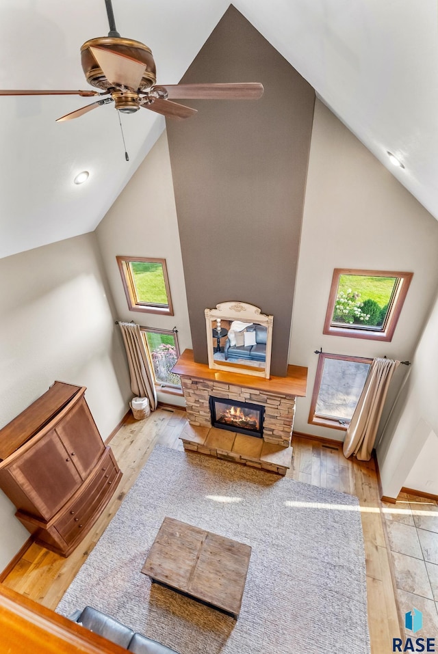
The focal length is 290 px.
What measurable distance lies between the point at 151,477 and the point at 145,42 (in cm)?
505

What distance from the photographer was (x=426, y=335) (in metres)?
3.48

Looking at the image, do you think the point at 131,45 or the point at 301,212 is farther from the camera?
the point at 301,212

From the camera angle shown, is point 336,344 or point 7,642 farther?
point 336,344

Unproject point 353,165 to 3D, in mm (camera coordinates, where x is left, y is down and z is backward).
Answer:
(-1423, -1709, -3078)

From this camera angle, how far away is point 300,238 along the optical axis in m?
3.28

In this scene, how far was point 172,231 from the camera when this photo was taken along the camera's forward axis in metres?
4.00

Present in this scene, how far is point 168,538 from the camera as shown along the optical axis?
337 cm

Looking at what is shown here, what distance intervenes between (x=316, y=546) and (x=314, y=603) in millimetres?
567

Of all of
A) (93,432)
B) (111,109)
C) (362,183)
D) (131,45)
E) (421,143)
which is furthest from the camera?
(93,432)

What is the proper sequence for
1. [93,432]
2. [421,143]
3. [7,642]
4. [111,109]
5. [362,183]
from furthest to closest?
[93,432] → [362,183] → [111,109] → [421,143] → [7,642]

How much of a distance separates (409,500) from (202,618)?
3.10 m

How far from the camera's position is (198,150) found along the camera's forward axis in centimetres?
313

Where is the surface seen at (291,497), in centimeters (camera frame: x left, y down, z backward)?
(-104, 246, -418)

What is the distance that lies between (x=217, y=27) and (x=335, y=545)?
570 cm

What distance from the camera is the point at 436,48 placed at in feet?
3.08

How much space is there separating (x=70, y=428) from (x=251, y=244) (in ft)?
10.2

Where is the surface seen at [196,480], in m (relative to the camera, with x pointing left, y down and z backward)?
(0.34, 2.34, -4.44)

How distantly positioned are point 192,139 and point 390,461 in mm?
4774

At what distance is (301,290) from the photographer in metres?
3.86

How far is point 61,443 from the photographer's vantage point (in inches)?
133

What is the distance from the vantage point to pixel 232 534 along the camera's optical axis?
3.78 meters

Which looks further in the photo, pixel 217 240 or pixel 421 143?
pixel 217 240
